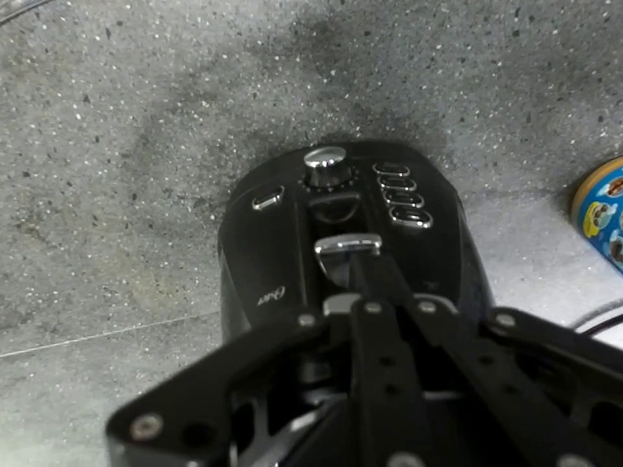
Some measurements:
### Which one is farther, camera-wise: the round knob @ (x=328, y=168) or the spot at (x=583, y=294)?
spot at (x=583, y=294)

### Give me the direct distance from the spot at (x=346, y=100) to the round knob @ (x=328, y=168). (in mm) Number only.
76

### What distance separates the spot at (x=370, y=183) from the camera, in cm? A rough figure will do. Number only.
26

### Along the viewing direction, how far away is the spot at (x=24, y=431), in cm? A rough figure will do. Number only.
46

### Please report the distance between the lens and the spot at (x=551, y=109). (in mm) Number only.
322

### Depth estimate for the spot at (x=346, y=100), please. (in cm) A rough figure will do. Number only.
31

